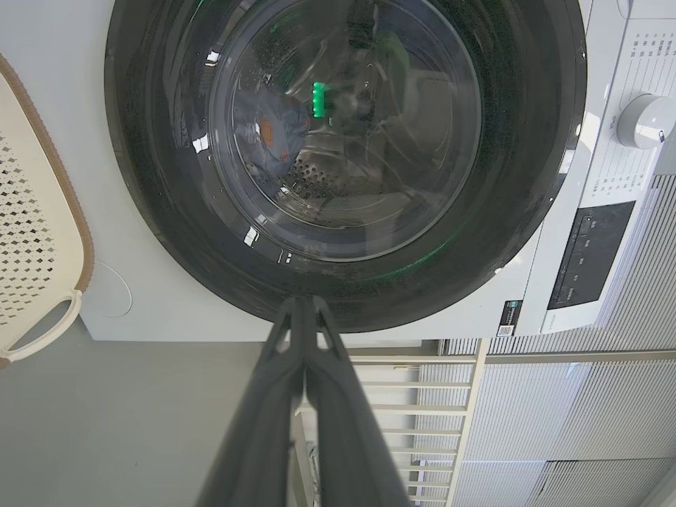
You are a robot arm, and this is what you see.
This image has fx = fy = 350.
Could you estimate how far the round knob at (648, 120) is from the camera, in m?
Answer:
About 0.328 metres
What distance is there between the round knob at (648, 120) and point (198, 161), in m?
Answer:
About 0.443 metres
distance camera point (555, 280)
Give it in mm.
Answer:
About 435 millimetres
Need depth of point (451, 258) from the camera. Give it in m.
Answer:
About 0.397 metres
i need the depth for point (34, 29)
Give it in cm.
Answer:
About 30.7 centimetres
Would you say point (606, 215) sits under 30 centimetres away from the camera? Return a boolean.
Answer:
False
